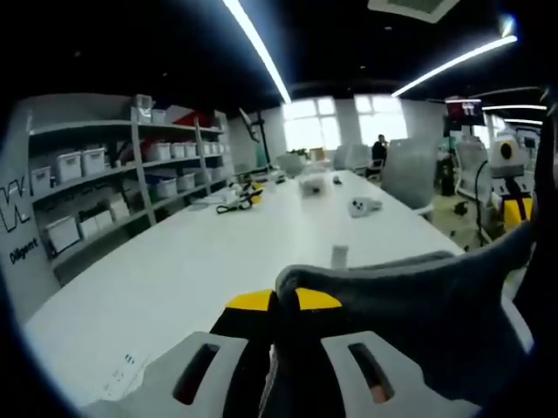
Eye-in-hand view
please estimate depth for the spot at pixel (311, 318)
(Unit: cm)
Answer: 7.3cm from the camera.
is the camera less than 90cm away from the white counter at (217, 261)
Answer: yes
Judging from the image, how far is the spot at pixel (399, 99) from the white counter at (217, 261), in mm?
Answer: Approximately 6968mm.
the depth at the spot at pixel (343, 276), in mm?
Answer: Its depth is about 130mm.
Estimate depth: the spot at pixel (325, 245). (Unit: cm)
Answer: Estimated at 42.7cm.
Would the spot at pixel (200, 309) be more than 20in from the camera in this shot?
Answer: no
